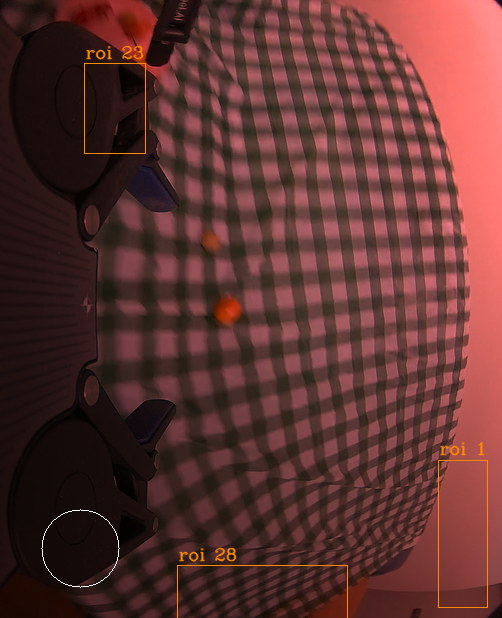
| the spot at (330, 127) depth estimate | 50.7 centimeters |
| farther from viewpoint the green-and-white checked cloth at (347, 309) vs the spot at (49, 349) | The green-and-white checked cloth at (347, 309) |
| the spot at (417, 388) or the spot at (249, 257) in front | The spot at (249, 257) |
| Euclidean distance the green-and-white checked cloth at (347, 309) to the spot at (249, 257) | 22.1 centimeters |
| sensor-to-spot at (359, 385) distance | 53.8 centimeters |
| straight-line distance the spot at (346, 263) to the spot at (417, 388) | 34.2 centimeters |
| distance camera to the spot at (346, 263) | 53.8 centimeters |
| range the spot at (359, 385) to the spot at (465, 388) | 39.4 centimeters |
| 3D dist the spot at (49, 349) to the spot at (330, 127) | 64.4 centimeters |
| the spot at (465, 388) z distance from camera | 60.5 centimeters |
